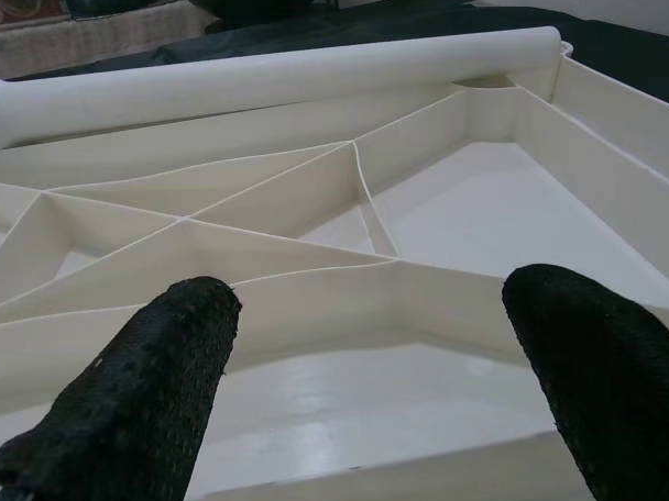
What is the depth value of the point at (467, 163)? Estimated at 0.269 m.
Find the distance between the point at (397, 63) and the camera. Around 0.272 m.
Distance from the point at (51, 103) to the point at (285, 93)? roughly 0.141 m
I want to know how far the point at (285, 93) is from the camera. Maybe 0.273 m.
How far away does the point at (51, 103) sit from the point where this was shot? 0.269 m.
Say the depth of the point at (36, 109). 0.270 m, roughly.
Please identify which of the point at (582, 376) and the point at (96, 278) is nearest the camera. The point at (582, 376) is in front.
